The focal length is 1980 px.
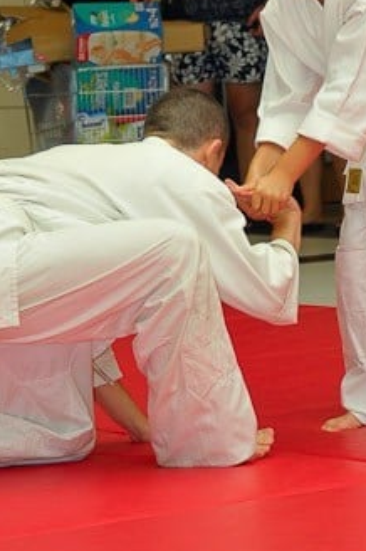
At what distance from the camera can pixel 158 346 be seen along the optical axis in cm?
391

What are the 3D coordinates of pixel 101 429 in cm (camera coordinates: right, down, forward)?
(-19, 35, 460)

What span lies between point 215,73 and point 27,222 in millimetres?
4255

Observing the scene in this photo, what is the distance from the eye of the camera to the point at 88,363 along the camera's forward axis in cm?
411

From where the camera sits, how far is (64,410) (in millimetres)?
4090

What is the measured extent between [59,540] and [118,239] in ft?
2.26

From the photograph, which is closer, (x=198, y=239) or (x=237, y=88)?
(x=198, y=239)

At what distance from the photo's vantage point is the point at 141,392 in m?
5.07

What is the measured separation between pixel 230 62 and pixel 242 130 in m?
0.32

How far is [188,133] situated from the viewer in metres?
4.07

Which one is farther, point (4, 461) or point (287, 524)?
point (4, 461)

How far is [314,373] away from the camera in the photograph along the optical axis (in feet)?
17.3

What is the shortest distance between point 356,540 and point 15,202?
3.73 feet

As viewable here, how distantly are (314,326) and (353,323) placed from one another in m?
1.56

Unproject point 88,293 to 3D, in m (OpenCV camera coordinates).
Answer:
(-0.18, 0.03, 3.85)

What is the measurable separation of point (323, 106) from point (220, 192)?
1.22 ft

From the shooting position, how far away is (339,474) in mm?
3853

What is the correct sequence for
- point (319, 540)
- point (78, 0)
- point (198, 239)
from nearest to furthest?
1. point (319, 540)
2. point (198, 239)
3. point (78, 0)

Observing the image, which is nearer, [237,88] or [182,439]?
[182,439]

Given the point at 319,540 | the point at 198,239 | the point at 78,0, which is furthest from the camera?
the point at 78,0

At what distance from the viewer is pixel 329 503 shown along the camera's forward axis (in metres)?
3.58

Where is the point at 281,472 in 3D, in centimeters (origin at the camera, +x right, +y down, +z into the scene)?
(19, 39, 391)

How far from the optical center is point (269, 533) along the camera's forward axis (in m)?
3.36
